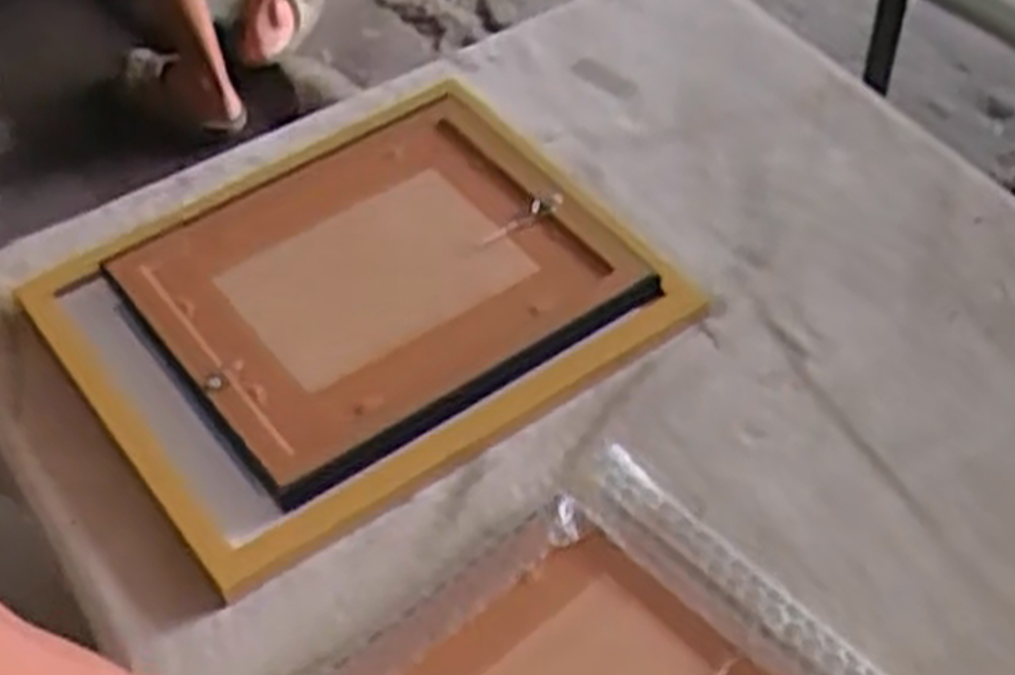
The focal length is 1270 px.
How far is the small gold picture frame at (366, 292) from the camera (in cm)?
74.4
